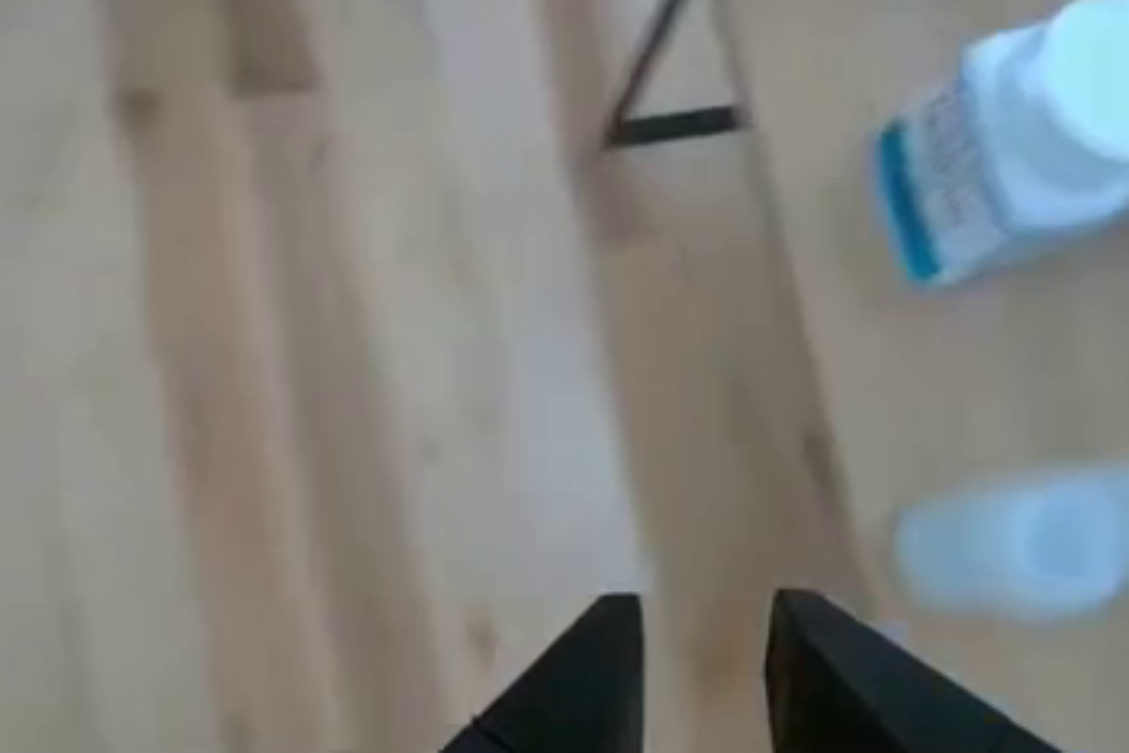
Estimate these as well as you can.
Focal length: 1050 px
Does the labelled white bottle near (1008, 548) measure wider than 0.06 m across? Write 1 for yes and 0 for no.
0
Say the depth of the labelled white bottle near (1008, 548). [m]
Looks like 0.246 m.
